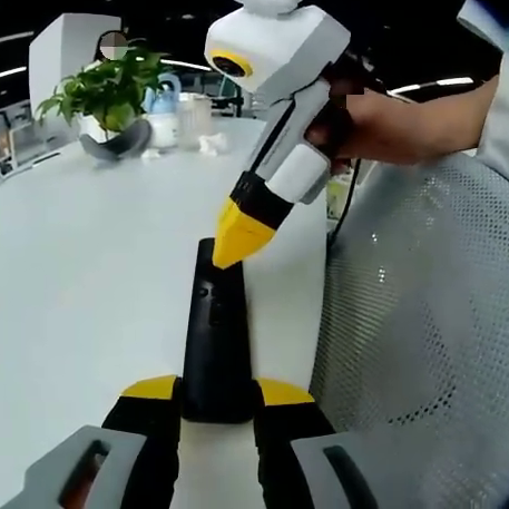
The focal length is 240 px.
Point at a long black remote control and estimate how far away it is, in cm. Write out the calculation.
Location: (214, 320)
Edges: (187, 331), (247, 331)
Apparent size = 247 − 187 = 60 px
True size ≈ 3.7 cm
Depth = focal length × true size / apparent size = 240 × 3.7 / 60 = 14.8 cm
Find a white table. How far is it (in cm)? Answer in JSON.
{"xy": [52, 264], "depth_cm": 20.1}
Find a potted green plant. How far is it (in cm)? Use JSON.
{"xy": [114, 91], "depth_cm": 40.9}
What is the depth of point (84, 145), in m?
0.409
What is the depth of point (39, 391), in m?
0.104
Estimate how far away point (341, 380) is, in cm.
12.7
